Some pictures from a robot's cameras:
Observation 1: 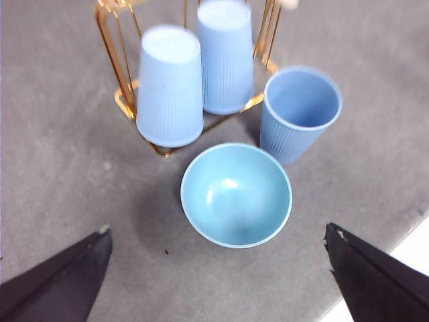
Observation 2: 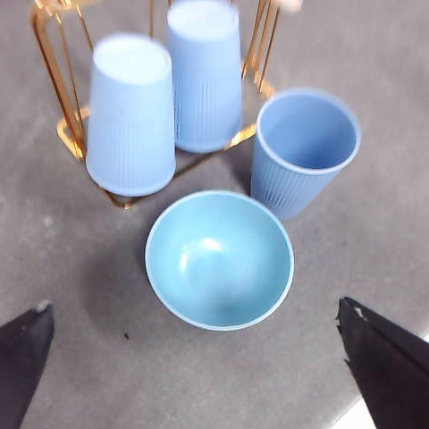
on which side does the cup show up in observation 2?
Right.
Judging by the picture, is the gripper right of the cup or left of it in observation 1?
Left.
